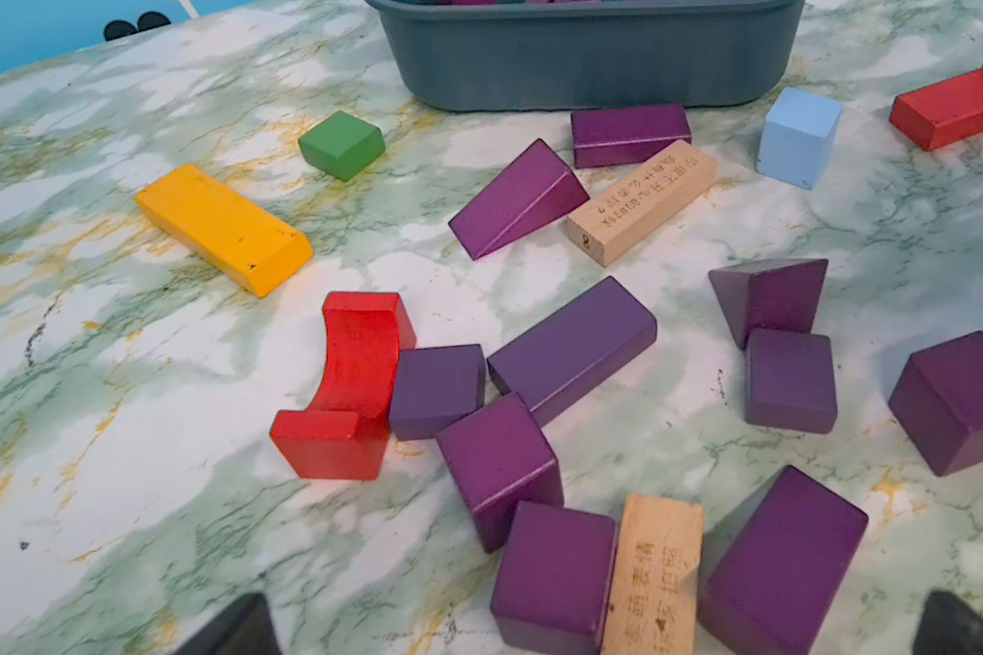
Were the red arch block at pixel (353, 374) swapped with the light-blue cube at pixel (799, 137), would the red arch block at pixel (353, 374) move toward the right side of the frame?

yes

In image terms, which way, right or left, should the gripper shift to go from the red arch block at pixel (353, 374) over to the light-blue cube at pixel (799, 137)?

right

